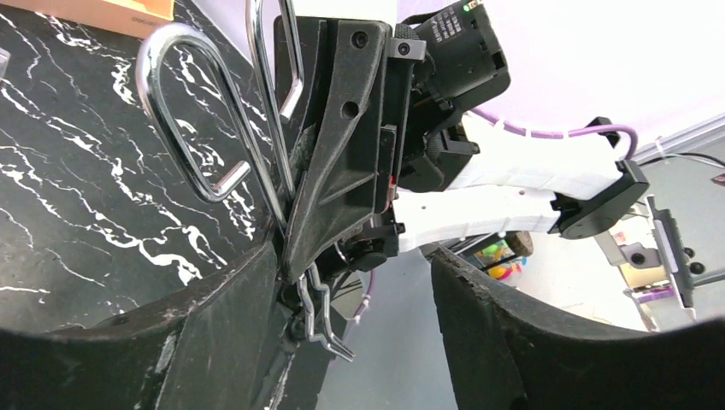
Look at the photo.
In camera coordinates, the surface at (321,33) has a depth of 0.179m.
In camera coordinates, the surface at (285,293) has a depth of 0.466m.
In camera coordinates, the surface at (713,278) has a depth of 2.155m.
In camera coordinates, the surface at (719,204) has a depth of 2.123m.
